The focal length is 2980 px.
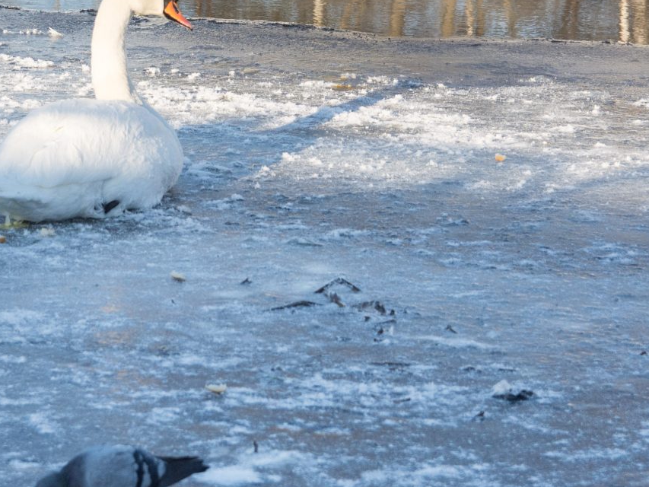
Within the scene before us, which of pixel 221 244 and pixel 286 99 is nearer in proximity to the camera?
pixel 221 244

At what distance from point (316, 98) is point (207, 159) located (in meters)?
2.41

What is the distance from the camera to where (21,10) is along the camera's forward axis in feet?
67.0

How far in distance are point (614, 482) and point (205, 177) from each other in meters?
5.73

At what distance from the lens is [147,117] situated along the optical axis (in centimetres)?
1249

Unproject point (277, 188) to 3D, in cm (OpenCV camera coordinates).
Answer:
(-21, -24, 1324)

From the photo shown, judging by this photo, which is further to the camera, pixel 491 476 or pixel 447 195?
pixel 447 195

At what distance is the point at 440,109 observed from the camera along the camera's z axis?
1594cm

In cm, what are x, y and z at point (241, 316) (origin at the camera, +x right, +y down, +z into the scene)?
(-28, 25, 1016)

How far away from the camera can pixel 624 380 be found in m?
9.32

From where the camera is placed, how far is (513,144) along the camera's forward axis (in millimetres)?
14603

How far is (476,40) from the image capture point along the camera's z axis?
1941cm

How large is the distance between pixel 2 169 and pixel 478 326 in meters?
2.45

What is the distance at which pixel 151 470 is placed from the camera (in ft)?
23.1

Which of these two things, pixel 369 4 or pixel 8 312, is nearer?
pixel 8 312

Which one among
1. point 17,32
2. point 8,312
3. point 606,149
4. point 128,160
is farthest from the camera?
point 17,32

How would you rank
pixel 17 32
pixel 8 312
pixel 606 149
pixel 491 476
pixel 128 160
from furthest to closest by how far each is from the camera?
1. pixel 17 32
2. pixel 606 149
3. pixel 128 160
4. pixel 8 312
5. pixel 491 476

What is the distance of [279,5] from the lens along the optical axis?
21.3m

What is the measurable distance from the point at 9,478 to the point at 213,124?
7.56m

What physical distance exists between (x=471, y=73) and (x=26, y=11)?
12.9 ft

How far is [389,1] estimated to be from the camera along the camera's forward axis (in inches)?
858

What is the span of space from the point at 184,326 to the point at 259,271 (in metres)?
1.18

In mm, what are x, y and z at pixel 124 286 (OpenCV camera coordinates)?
(-721, 155, 10740)
